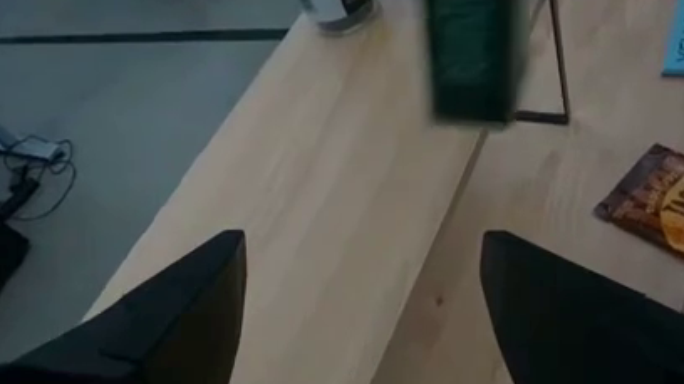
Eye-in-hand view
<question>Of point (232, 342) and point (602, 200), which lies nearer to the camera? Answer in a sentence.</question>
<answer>It's point (232, 342).</answer>
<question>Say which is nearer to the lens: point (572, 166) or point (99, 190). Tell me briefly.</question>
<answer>point (572, 166)</answer>
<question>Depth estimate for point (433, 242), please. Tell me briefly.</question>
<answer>Roughly 28.4 centimeters from the viewpoint.</answer>
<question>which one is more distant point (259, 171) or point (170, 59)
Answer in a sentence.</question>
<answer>That's point (170, 59).</answer>
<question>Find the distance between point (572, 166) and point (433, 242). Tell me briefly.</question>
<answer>Estimated: 22.3 centimeters.</answer>
